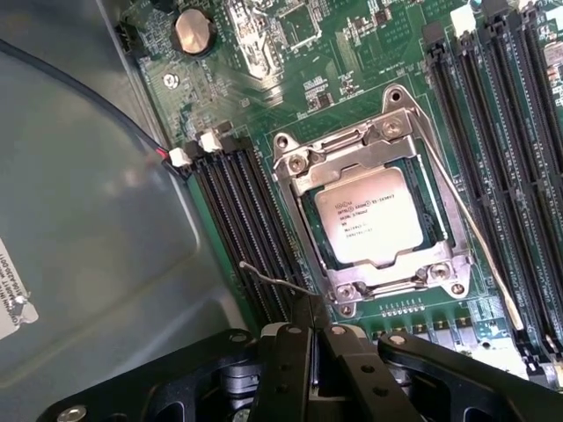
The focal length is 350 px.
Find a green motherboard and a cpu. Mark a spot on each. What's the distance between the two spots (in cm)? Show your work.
Green motherboard: pixel (264, 62), depth ≈ 16.8 cm
Cpu: pixel (374, 214), depth ≈ 16.2 cm
Gap across the image ≈ 9.1 cm
Depth gap = 16.8 − 16.2 = 0.6 cm
Straight-line distance = √(gap across the image² + depth gap²) = √(9.1² + 0.6²) = 9.1 cm
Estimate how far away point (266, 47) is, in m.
0.166
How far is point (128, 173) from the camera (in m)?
0.167
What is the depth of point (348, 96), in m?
0.160
